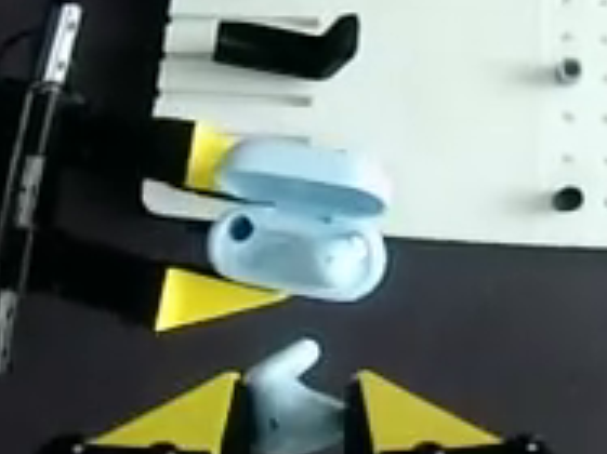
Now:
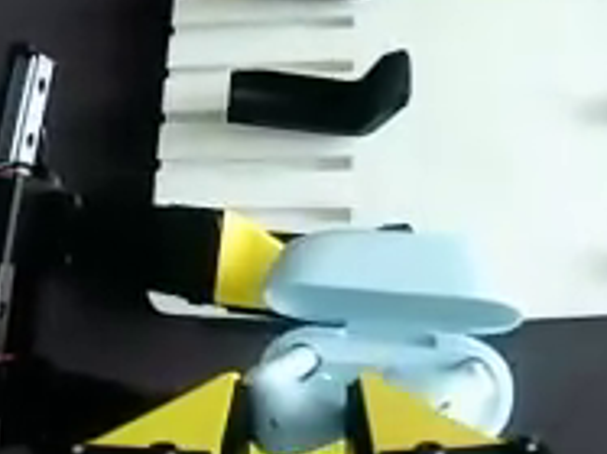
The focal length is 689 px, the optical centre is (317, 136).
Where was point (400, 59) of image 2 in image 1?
[351, 21]
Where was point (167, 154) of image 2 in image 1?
[165, 84]
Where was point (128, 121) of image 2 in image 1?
[134, 54]
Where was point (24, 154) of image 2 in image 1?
[56, 76]
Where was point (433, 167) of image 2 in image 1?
[376, 109]
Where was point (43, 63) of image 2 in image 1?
[74, 9]
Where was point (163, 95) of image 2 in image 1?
[165, 37]
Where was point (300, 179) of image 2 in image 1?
[268, 111]
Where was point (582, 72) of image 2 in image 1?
[509, 42]
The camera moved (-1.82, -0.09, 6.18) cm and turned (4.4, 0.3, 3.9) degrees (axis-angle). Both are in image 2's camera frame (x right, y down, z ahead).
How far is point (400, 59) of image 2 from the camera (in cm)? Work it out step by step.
In image 1: (351, 21)
Lens distortion: small
With the camera's turn undone = (351, 21) rotated by (-4.4, -0.3, -3.9) degrees = (341, 73)
Disparity in x = 341 - 400 = -59 px
Pixels from centre = 341 - 317 = 24 px
Depth = (focal length × move right - pixels from centre × move ahead) / disparity = (689 × (-1.82) - 24 × 6.18) / (-59) = (-1253.98 - 148.32) / (-59) = -1402.3 / (-59) = 23.8 cm
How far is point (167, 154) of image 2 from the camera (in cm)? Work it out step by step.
In image 1: (165, 84)
Lens distortion: small
With the camera's turn undone = (165, 84) rotated by (-4.4, -0.3, -3.9) degrees = (160, 147)
Disparity in x = 160 - 167 = -7 px, too small to triangulate
Estimated depth ≈ 27.5 cm
